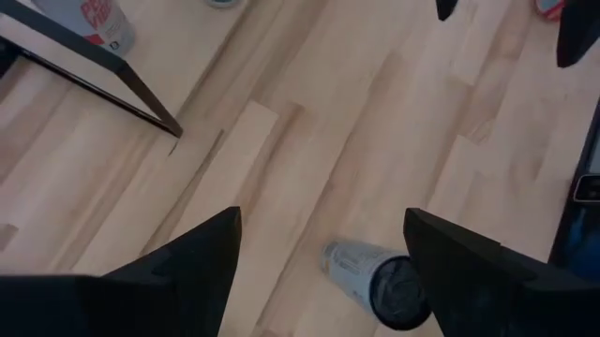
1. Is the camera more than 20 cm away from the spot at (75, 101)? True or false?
True.
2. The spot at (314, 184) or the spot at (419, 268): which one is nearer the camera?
spot at (419, 268)
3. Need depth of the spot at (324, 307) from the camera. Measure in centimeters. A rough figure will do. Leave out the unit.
37
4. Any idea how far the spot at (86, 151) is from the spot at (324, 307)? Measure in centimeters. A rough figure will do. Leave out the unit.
33
